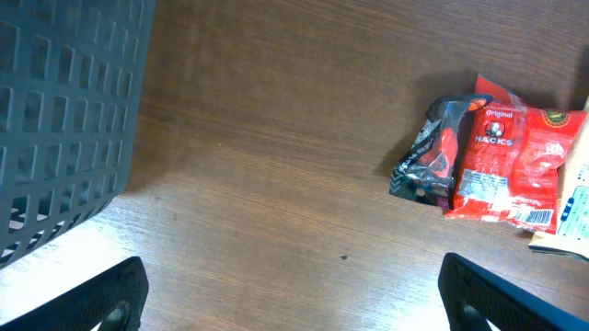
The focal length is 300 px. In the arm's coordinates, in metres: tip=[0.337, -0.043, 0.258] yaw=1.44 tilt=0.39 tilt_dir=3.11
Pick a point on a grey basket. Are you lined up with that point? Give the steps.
Grey basket: pixel (75, 42)
Where the gripper would land: (304, 180)
Error right in the image ≈ -0.174 m
Error up in the image ≈ 0.117 m
Image right, in the arm's axes = (cos(yaw), sin(yaw)) = (cos(1.44), sin(1.44)) = (0.130, 0.991)
Image up, in the arm's axes = (-sin(yaw), cos(yaw)) = (-0.991, 0.130)
Move = error right · image right + error up · image up = -0.174 · (0.130, 0.991) + 0.117 · (-0.991, 0.130) = (-0.139, -0.157) m
Target = tip + move = (0.337, -0.043) + (-0.139, -0.157) = (0.198, -0.200) m
Length of the move = √((-0.139)² + (-0.157)²) = 0.210 m
Lined up (within 0.02 m)? 0.210 ≥ 0.02, so no
